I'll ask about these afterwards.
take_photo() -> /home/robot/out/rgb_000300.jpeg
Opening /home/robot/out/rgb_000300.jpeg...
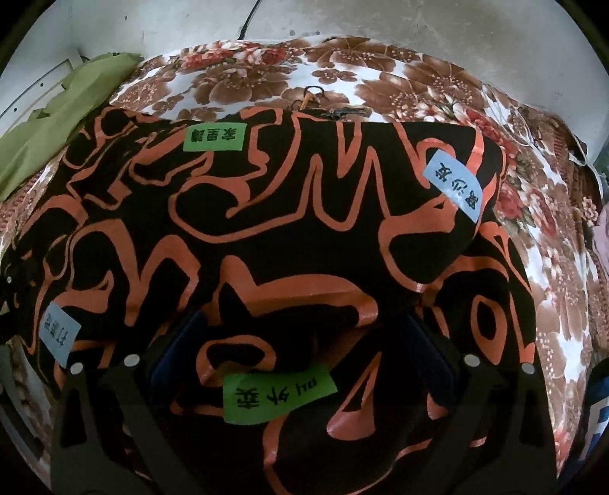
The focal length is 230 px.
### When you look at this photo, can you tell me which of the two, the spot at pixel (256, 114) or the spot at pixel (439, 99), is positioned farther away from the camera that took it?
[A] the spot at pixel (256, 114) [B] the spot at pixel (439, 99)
[B] the spot at pixel (439, 99)

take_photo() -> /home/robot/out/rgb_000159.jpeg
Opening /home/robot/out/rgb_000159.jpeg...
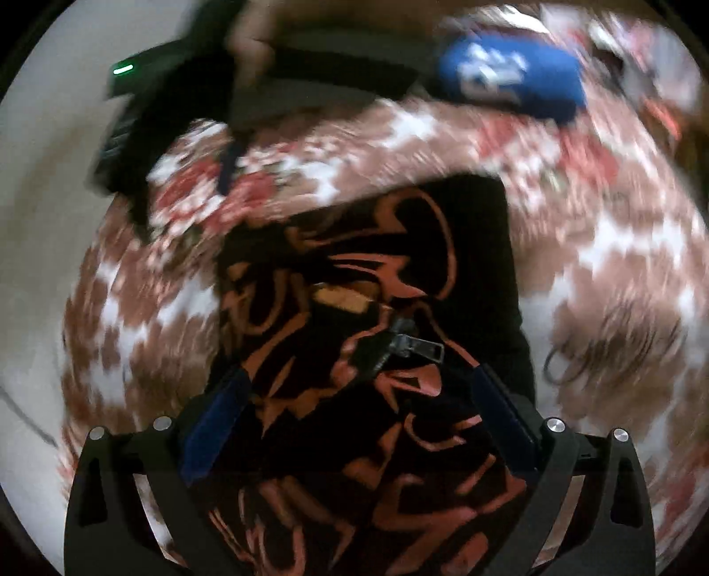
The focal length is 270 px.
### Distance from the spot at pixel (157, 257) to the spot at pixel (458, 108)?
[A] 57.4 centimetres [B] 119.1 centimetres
[A] 57.4 centimetres

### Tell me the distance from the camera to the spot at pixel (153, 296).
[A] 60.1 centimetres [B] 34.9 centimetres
[B] 34.9 centimetres

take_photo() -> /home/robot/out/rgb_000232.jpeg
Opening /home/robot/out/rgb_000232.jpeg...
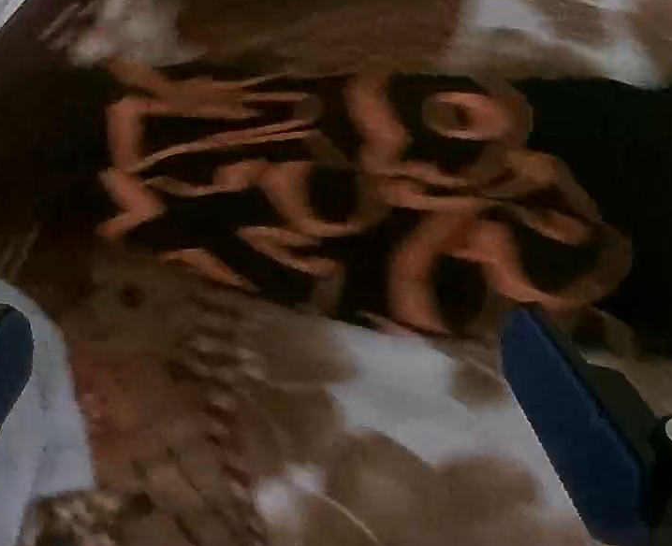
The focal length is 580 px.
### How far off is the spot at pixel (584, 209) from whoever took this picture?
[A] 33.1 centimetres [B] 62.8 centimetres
[A] 33.1 centimetres

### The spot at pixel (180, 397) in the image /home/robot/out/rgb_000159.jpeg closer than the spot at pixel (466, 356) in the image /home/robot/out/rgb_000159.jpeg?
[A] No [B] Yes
[A] No

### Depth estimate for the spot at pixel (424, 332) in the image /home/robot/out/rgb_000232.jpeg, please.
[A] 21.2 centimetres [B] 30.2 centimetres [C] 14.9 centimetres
[B] 30.2 centimetres

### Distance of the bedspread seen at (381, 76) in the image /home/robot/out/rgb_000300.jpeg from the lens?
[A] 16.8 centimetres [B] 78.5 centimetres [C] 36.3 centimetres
[C] 36.3 centimetres

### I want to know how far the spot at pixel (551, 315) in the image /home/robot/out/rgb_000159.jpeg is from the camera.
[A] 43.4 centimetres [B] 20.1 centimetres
[B] 20.1 centimetres

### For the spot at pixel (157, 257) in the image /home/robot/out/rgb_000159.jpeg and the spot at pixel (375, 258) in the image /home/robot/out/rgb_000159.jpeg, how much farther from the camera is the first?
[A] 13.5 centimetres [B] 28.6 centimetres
[A] 13.5 centimetres

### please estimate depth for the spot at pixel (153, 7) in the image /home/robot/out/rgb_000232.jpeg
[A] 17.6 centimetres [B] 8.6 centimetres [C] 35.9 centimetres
[C] 35.9 centimetres

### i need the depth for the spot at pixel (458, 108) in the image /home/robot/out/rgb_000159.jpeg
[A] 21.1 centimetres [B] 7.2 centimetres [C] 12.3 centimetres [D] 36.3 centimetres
[D] 36.3 centimetres

